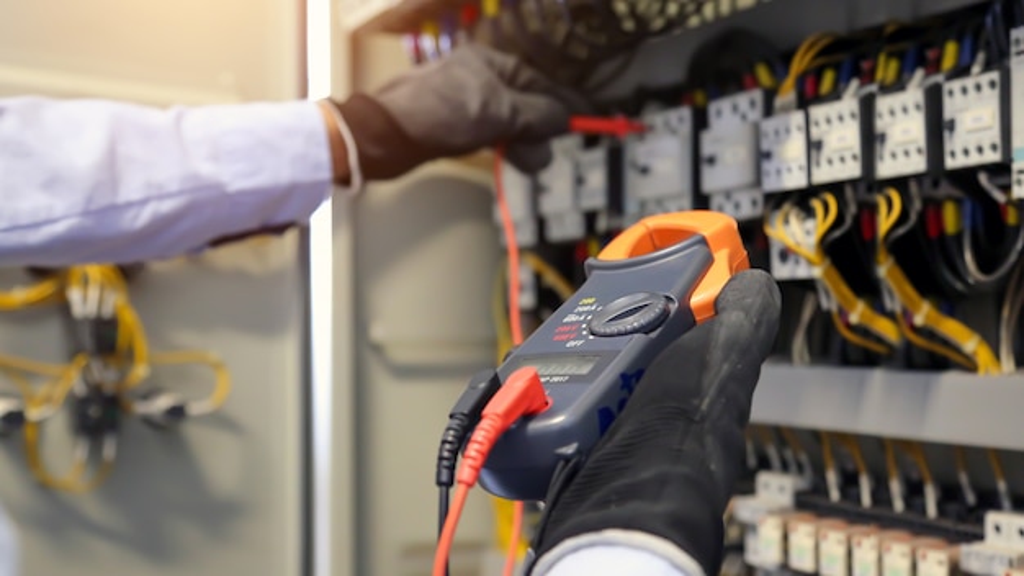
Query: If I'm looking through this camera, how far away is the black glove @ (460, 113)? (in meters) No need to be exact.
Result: About 1.19 m
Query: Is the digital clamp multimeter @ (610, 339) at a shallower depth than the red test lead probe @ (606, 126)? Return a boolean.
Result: True
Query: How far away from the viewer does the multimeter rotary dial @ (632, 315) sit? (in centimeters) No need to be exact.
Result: About 81 cm
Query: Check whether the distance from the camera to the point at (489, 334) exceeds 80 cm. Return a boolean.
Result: True
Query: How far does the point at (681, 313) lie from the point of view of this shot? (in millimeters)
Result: About 807 mm
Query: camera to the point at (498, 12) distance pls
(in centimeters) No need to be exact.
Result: About 128 cm
